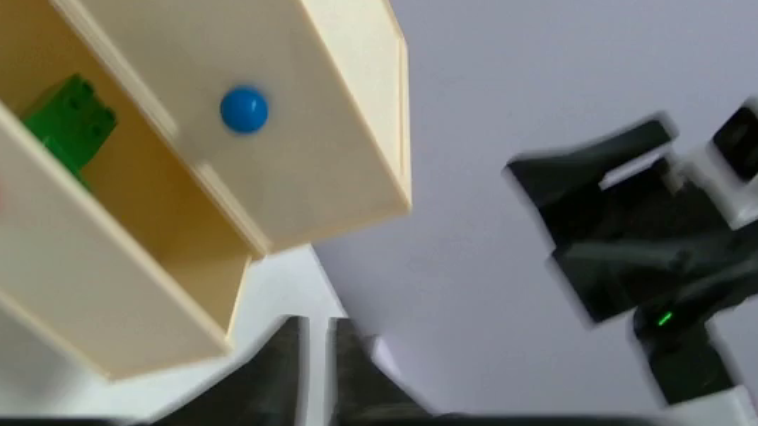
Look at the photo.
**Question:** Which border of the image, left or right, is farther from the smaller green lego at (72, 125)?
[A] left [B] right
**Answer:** B

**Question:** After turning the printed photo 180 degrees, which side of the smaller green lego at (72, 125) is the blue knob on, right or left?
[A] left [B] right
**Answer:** A

